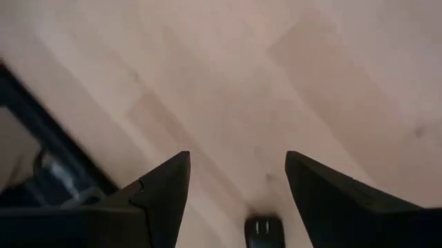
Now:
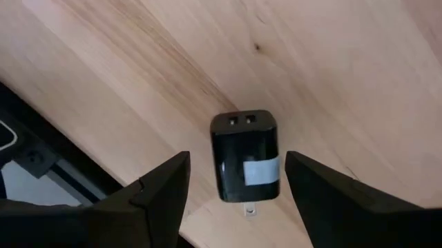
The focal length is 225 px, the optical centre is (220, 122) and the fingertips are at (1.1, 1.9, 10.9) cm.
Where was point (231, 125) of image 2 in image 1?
[257, 234]
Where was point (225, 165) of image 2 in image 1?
out of view
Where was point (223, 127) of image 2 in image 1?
[252, 234]
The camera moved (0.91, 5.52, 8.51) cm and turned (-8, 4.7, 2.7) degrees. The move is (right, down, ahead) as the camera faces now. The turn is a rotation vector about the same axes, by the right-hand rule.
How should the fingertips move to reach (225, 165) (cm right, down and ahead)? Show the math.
Same point in image 1: out of view, so can't triangulate
Depth ≈ 10.7 cm
Right of the camera = (x - centre x) * depth / focal length = (225 - 220) * 10.7 / 225 = 0.2 cm
Down from the camera = (y - centre y) * depth / focal length = (165 - 122) * 10.7 / 225 = 2.0 cm
Offset = (right, down, depth) - fingertips = (0.2, 2.0, 10.7) - (1.1, 1.9, 10.9) = (-0.9, 0.1, -0.2) cm
Between the fingers? yes
